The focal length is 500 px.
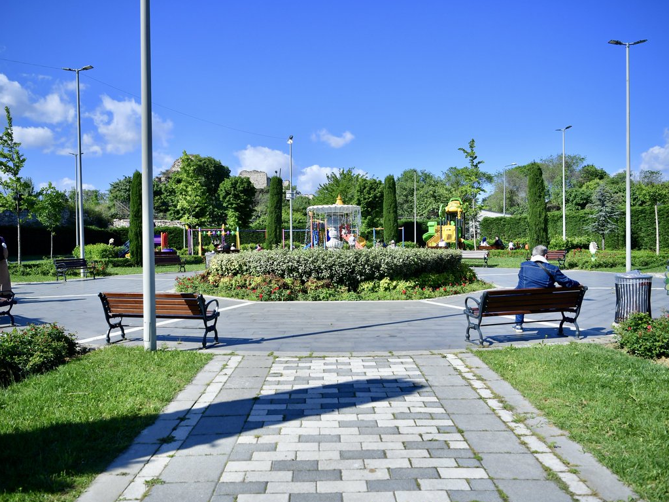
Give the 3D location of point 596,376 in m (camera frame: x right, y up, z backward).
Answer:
(2.81, -1.34, -5.41)

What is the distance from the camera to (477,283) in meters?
15.5

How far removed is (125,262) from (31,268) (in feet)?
16.6

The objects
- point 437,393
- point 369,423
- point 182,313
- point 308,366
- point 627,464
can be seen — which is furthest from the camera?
point 182,313

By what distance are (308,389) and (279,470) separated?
6.32 feet

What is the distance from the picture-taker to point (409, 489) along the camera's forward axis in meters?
3.25

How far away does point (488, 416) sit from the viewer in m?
4.65

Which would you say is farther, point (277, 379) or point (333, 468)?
point (277, 379)

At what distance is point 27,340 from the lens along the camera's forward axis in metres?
6.47

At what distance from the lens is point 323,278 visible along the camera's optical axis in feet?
43.7

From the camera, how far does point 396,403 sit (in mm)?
4996

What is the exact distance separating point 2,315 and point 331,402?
341 inches

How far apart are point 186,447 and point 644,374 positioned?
15.8ft

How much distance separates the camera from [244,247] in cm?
3414

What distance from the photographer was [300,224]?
53.2m

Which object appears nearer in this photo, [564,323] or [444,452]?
[444,452]

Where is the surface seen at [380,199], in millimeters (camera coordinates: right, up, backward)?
(5017, 5676, -55081)

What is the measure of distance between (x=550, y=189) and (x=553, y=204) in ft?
27.4

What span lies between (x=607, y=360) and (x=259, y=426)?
4340mm

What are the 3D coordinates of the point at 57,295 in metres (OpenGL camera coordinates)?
(-8.01, -1.29, -14.40)

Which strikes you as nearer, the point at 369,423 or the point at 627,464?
the point at 627,464

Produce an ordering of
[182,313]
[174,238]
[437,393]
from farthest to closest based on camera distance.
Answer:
1. [174,238]
2. [182,313]
3. [437,393]

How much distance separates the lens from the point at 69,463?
3553 mm
